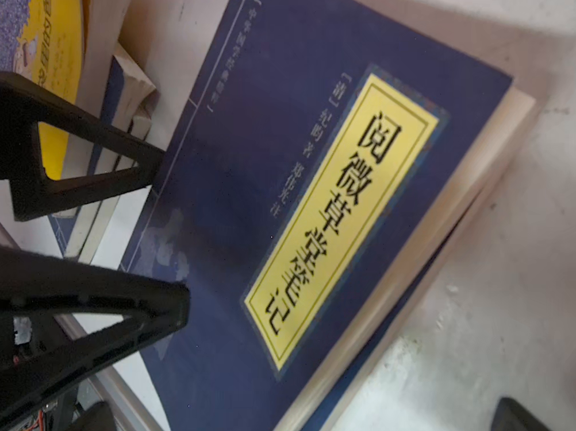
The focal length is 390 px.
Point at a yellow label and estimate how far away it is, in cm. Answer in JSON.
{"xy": [388, 127], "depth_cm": 11.6}
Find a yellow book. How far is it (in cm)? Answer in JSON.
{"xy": [35, 5], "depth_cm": 26.2}
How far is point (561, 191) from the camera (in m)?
0.11
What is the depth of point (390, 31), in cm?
11.8
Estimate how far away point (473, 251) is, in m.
0.12
